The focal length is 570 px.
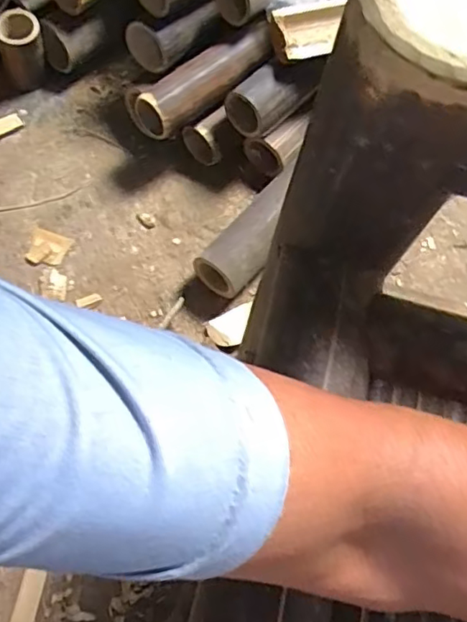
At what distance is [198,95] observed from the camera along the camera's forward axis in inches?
26.12

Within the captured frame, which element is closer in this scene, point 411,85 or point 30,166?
point 411,85

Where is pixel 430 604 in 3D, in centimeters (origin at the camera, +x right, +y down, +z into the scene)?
(7.7, 11.5, 23.5)

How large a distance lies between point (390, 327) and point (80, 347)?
0.667 ft

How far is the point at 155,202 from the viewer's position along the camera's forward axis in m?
0.732

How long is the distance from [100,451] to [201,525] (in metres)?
0.040

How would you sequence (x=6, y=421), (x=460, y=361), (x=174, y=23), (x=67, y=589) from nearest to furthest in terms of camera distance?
(x=6, y=421)
(x=460, y=361)
(x=67, y=589)
(x=174, y=23)

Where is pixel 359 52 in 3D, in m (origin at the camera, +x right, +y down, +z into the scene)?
(0.045, -0.094, 0.208)

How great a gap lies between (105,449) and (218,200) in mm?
612

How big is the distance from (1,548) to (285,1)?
0.668m

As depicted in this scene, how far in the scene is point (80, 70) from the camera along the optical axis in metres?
0.764

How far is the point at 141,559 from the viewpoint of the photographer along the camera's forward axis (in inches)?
6.96

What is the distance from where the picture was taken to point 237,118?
70.7 centimetres

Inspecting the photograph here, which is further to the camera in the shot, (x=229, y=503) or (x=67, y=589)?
(x=67, y=589)

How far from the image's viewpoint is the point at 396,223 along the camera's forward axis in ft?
0.937

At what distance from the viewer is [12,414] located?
0.153m

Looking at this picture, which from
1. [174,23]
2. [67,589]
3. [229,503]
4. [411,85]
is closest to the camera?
[229,503]

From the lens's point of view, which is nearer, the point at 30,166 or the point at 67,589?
the point at 67,589

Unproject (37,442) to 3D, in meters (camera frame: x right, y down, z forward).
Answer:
(-0.055, 0.036, 0.156)

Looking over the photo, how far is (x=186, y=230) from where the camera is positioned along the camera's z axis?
73.0cm

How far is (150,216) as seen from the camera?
0.724m

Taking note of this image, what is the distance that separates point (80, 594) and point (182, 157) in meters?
0.526
